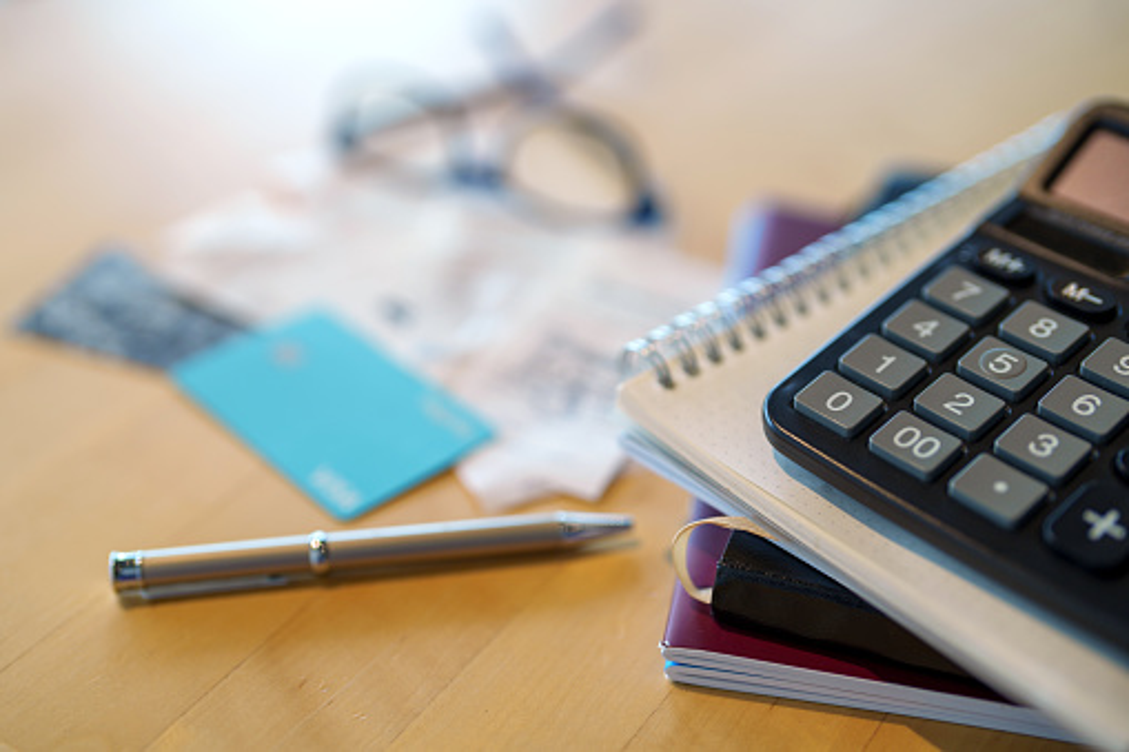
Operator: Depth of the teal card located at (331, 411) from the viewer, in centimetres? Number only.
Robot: 42.5
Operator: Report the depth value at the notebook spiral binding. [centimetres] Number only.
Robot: 41.0
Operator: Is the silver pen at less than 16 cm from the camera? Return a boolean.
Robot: false
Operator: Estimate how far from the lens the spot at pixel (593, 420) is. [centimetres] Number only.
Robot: 42.7
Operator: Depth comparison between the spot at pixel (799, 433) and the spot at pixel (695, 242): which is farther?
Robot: spot at pixel (695, 242)
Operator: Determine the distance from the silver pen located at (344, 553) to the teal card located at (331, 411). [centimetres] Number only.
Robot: 6.0
